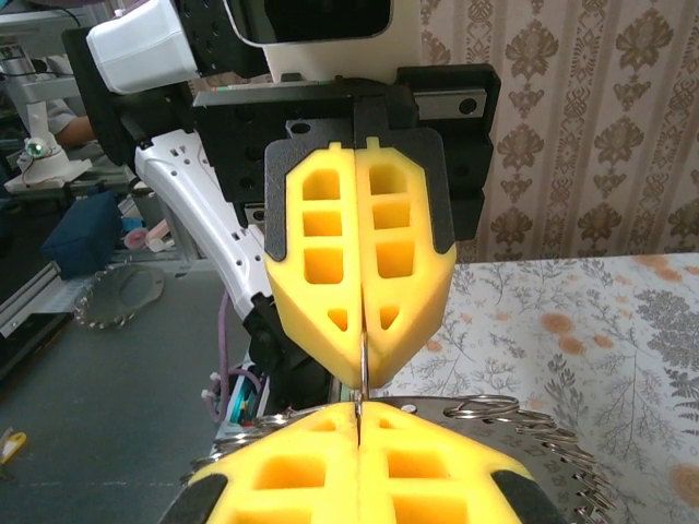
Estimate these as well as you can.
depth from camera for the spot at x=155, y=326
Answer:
Approximately 621mm.
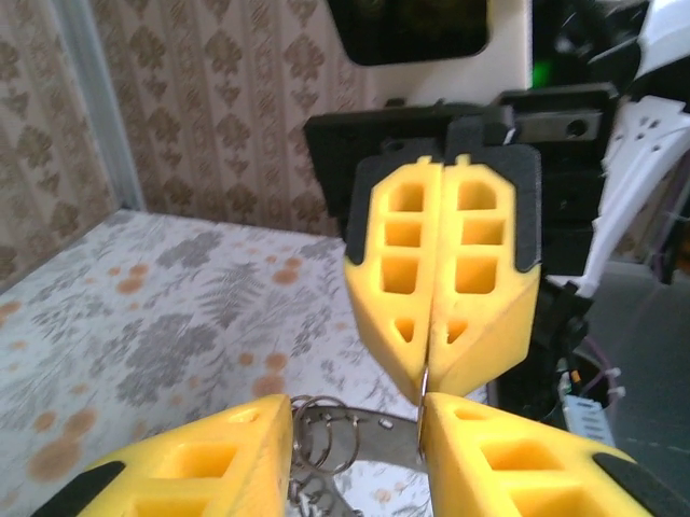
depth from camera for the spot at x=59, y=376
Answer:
Approximately 502mm.
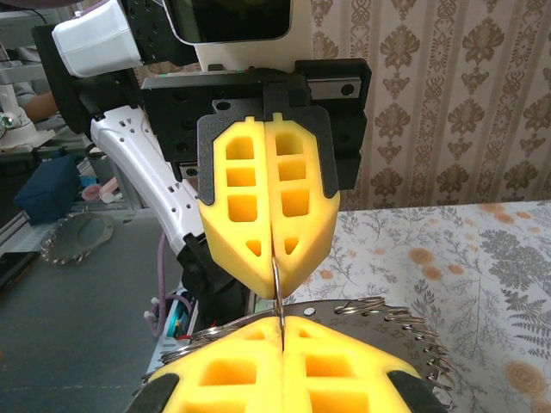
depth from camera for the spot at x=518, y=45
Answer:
Approximately 577mm.
